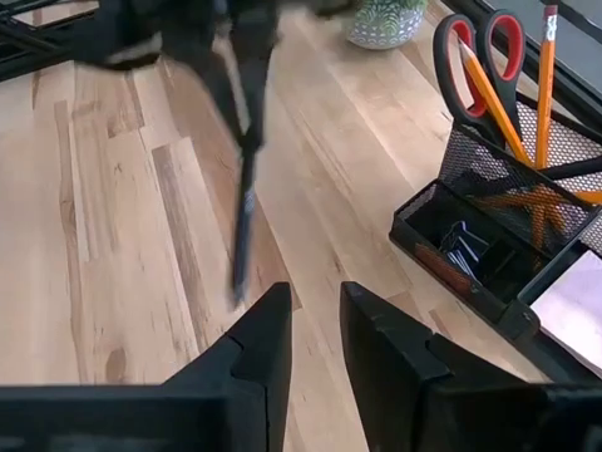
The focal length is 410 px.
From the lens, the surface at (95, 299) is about 34 cm away.
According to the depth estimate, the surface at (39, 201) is 40 cm from the camera.
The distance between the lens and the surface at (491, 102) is 27 cm.
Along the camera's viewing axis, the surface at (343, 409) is 28 cm out.
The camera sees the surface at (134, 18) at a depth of 24 cm.
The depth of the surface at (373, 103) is 44 cm.
